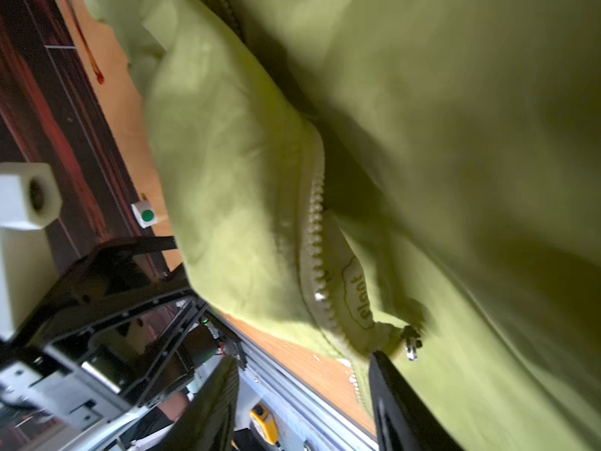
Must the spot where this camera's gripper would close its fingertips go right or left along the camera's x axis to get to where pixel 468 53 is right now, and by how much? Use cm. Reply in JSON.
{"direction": "right", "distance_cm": 5.1}

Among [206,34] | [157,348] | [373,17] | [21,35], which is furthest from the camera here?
[21,35]

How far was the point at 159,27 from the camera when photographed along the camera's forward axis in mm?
123

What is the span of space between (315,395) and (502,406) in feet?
0.744

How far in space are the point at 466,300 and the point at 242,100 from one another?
127 millimetres

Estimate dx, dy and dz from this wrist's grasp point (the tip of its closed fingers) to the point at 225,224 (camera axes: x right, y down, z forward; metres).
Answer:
(-0.030, -0.050, 0.010)

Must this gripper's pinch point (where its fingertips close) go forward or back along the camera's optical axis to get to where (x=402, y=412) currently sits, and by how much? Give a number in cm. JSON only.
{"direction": "back", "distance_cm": 3.2}

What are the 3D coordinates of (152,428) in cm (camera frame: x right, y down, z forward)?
(-28.0, 35.8, 47.7)

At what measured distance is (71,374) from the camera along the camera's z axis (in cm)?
12.9

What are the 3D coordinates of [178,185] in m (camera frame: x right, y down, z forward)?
(-0.057, -0.018, 0.118)

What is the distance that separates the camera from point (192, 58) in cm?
10.9

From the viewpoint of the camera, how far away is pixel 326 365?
26.2 cm

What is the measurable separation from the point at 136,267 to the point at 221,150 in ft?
0.533

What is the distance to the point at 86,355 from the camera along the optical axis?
0.129 meters

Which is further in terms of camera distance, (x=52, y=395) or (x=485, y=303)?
(x=52, y=395)

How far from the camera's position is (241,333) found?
1.398 feet

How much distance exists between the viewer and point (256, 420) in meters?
0.460

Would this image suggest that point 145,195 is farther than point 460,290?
Yes

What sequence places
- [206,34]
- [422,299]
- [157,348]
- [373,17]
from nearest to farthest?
[373,17]
[206,34]
[422,299]
[157,348]

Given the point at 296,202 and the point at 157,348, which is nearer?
the point at 296,202

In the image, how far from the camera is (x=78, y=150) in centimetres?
57.4

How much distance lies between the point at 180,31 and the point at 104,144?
0.654 m

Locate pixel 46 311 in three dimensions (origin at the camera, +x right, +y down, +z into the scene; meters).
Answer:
(-0.154, 0.048, 0.152)

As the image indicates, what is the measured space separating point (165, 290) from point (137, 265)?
9.0 cm

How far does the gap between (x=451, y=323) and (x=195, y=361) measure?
0.448 m

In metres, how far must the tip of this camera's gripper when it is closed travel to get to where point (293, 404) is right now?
0.324

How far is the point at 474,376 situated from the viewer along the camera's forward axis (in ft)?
0.418
